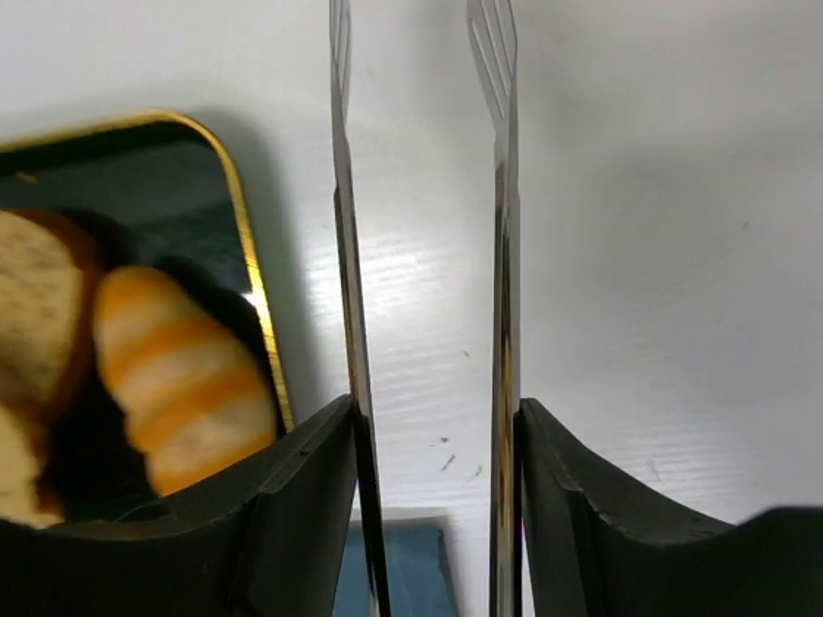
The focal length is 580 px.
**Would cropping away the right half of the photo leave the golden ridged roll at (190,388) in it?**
Yes.

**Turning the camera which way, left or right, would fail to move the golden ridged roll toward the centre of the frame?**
Right.

